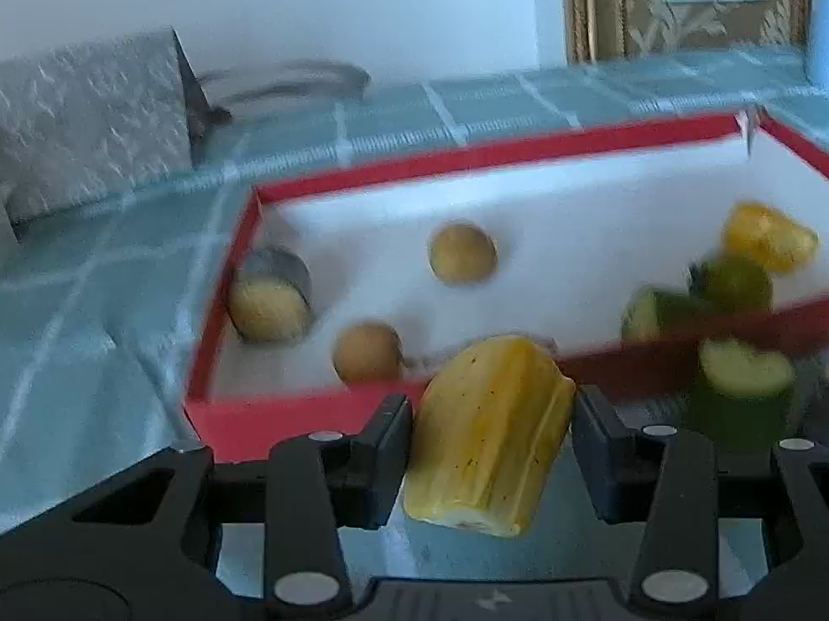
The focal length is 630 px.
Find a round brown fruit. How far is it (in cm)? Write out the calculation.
Position in the image: (463, 253)
Edges: (429, 255), (495, 250)
Span in pixels = √((495 − 429)² + (255 − 250)²) = 66 px
Physical span ≈ 3.0 cm
Distance = focal length × physical span ÷ span in pixels = 630 × 3.0 ÷ 66 = 28.6 cm
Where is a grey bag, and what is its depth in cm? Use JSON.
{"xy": [71, 125], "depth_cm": 41.5}
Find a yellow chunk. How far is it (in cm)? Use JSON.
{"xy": [491, 423], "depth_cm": 12.8}
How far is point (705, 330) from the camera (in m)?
0.202
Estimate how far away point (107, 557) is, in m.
0.058
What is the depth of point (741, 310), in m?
0.231
